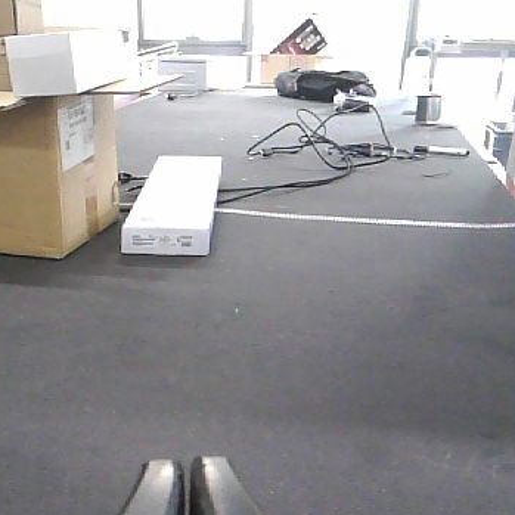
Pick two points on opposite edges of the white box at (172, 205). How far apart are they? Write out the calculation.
Actual size ≈ 13.7 cm
Edges: (133, 205), (214, 205)
Size in pixels = 214 − 133 = 81 px
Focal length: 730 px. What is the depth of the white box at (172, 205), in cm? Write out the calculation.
Depth = focal length × actual size ÷ size in pixels = 730 × 13.7 ÷ 81 = 123.5 cm
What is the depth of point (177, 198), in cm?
128.2
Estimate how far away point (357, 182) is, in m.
1.617
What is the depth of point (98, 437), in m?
0.671
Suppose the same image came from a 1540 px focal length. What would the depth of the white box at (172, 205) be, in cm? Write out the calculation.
Depth = focal length × actual size ÷ size in pixels = 1540 × 13.7 ÷ 81 = 260.5 cm
